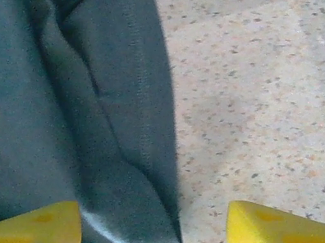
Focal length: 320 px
(1) How much do the fingers need to go left or right to get in line with the shirt at (7, 87)?
Solution: Left 7.7 cm
(2) How far must you still advance to be level with the shirt at (7, 87)?
Solution: 8.7 cm
